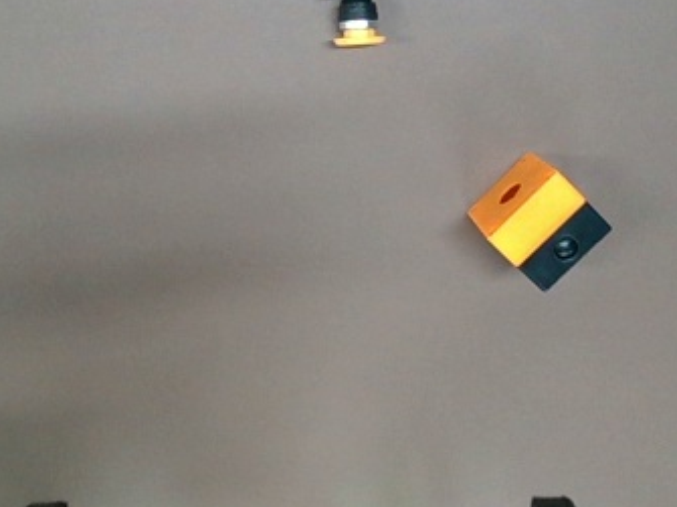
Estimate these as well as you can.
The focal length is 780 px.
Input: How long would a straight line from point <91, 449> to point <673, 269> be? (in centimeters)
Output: Roughly 53.4 centimeters.
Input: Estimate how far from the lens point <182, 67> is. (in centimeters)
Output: Depth: 59.4 centimeters.
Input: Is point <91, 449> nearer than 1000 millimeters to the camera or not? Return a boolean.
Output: True
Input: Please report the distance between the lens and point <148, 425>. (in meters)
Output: Roughly 0.693 meters from the viewpoint.
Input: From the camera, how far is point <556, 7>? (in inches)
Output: Maybe 23.4 inches.
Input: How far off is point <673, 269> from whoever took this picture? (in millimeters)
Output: 674 millimeters, roughly.
